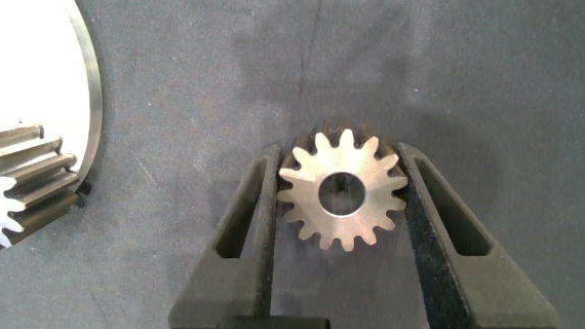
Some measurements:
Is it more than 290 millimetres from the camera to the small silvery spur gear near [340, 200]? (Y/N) N
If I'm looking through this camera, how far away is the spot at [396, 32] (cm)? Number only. 11
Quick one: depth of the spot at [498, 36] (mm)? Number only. 111
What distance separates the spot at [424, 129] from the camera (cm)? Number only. 12
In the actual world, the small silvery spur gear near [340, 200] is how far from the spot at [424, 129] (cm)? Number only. 4
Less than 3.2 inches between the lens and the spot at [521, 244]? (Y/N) N
